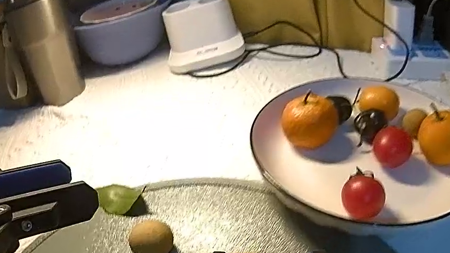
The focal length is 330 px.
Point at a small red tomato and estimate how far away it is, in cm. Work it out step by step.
Location: (364, 198)
Opposite edges: (347, 181), (379, 213)
Span in pixels = √((379 - 347)² + (213 - 181)²) = 45 px
Actual span ≈ 2.8 cm
Depth = focal length × actual span / span in pixels = 330 × 2.8 / 45 = 20.5 cm
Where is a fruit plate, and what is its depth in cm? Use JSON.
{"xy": [308, 179], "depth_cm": 23.2}
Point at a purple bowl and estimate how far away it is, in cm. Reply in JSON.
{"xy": [120, 40], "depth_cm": 37.5}
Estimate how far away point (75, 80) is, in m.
0.360
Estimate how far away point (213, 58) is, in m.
0.378
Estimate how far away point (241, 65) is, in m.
0.394
